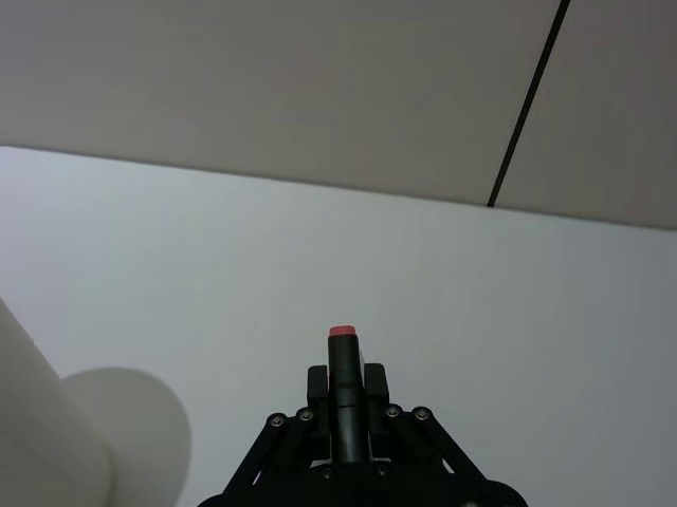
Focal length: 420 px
Q1. Can you tell me whether the spot at pixel x=279, y=167 or the spot at pixel x=406, y=37 is closer to the camera?
A1. The spot at pixel x=406, y=37

Q2. Depth-wise, the spot at pixel x=437, y=258 or the spot at pixel x=513, y=358: which comes first?
A2. The spot at pixel x=513, y=358

Q3. How far is the spot at pixel x=278, y=313 from where the picture was taken?
A3. About 25.0 centimetres

Q4. What depth does the camera see the spot at pixel x=147, y=386 at?
A4. About 22.3 centimetres

